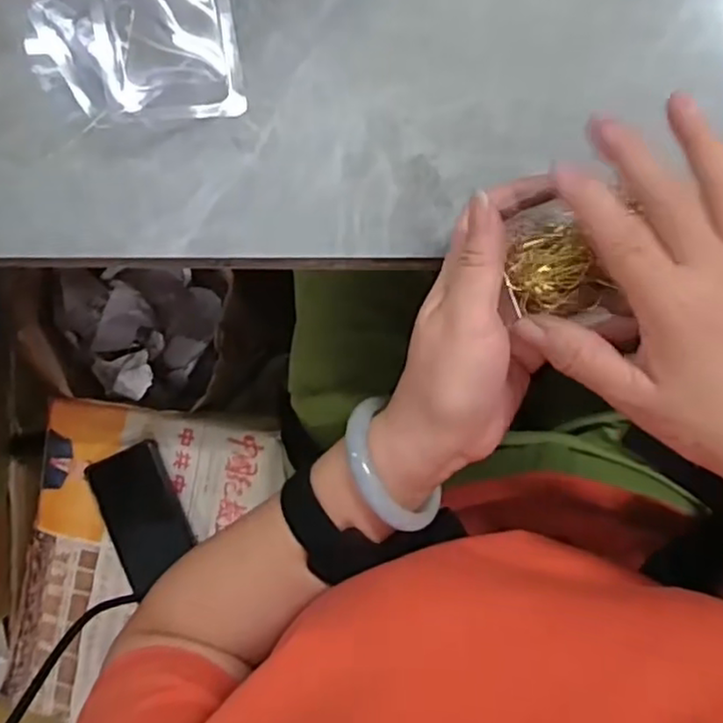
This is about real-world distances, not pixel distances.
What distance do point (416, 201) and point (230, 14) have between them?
0.150 metres

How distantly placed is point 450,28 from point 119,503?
539 mm

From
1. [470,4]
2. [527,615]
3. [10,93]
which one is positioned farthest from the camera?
[10,93]

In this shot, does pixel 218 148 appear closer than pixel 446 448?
No

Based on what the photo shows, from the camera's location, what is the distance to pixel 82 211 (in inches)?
15.87

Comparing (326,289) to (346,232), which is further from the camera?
(326,289)

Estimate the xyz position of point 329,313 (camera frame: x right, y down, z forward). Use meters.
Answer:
(-0.026, -0.039, 0.547)

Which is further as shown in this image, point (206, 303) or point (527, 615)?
point (206, 303)

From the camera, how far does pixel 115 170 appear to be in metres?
0.398

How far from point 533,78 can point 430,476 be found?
214 mm

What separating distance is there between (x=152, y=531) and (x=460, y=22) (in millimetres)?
543

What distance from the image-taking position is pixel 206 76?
1.257 ft

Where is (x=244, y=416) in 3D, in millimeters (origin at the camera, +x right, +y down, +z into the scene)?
(-146, 68, 845)

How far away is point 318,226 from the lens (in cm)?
37.5

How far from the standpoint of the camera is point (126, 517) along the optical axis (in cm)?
68.3

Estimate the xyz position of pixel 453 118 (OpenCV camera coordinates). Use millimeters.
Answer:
(49, -130, 363)

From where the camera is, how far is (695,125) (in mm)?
286

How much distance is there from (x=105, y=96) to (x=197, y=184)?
74 mm

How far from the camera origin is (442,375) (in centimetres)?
29.1

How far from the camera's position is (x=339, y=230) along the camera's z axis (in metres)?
0.374

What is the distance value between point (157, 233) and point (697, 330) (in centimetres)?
28.6

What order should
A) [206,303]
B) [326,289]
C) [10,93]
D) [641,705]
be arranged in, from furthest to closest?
[206,303]
[326,289]
[10,93]
[641,705]

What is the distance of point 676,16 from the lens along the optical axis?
1.127 feet
